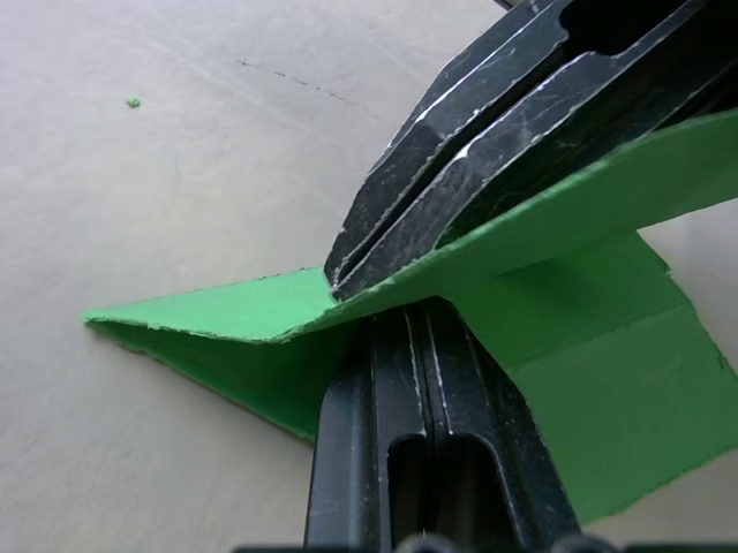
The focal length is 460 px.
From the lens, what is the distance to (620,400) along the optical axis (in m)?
0.108

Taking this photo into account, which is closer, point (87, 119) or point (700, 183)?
point (700, 183)

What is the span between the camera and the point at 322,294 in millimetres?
98

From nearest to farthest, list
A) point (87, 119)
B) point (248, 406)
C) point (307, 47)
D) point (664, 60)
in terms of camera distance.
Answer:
1. point (664, 60)
2. point (248, 406)
3. point (87, 119)
4. point (307, 47)

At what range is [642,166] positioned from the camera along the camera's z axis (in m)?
0.062

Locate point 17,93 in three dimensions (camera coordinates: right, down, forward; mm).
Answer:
(-88, -45, 112)

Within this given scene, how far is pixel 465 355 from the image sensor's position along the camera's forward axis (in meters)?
0.069

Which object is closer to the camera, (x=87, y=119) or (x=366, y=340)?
(x=366, y=340)

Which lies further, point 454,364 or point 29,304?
point 29,304

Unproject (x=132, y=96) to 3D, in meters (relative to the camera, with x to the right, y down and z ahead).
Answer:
(-0.063, -0.048, 0.120)

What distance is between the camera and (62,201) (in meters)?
0.102

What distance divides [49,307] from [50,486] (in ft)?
0.112

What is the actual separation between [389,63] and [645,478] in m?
0.139

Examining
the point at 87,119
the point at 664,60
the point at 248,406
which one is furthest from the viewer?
the point at 87,119

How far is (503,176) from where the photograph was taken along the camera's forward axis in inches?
2.45

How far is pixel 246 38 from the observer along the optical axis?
0.466 ft

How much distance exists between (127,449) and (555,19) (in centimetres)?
10.2

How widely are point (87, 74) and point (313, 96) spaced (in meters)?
0.061

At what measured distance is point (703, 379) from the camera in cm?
11.8

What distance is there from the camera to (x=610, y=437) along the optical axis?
10.2 cm

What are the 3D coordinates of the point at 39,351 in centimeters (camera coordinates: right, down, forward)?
(-6.3, 1.5, 8.6)

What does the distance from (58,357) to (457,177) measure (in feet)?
0.266

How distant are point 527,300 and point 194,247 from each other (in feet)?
0.266
